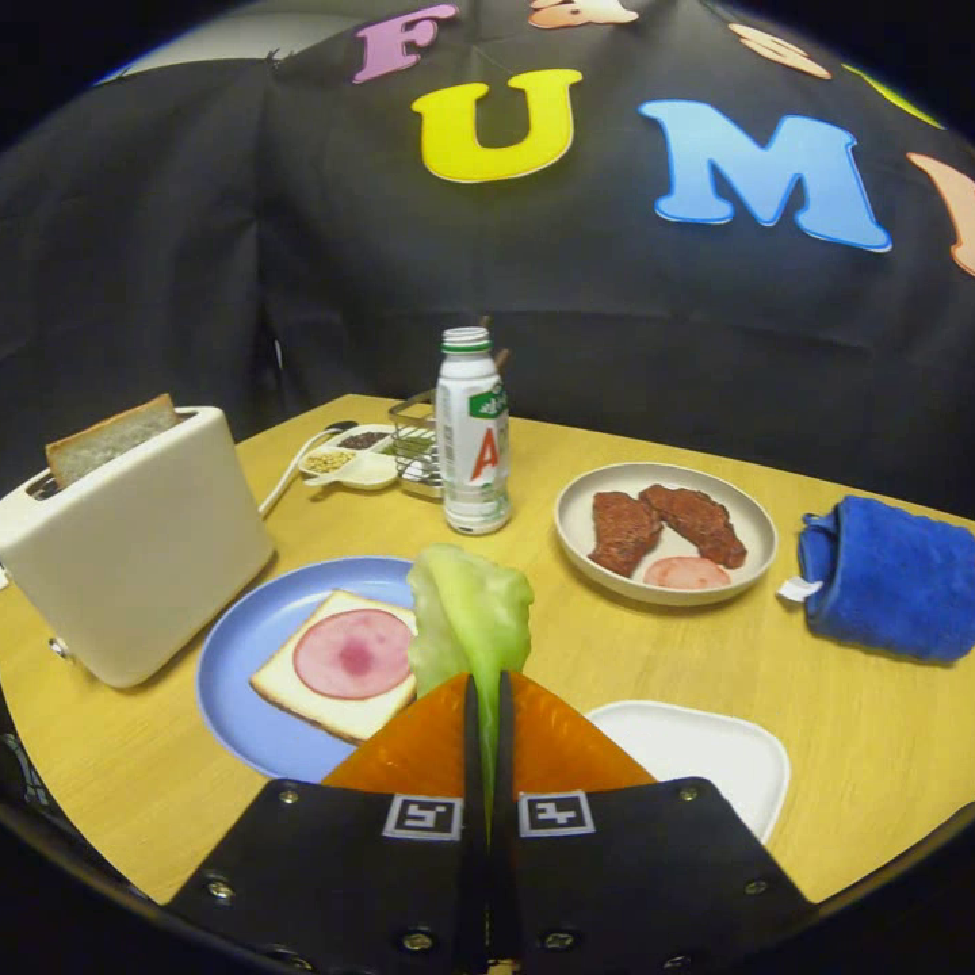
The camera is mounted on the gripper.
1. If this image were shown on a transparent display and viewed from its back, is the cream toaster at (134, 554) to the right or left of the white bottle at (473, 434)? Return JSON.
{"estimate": "right"}
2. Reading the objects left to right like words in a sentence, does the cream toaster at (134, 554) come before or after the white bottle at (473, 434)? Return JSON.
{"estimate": "before"}
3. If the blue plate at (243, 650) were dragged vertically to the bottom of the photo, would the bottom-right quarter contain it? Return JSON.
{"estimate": "no"}
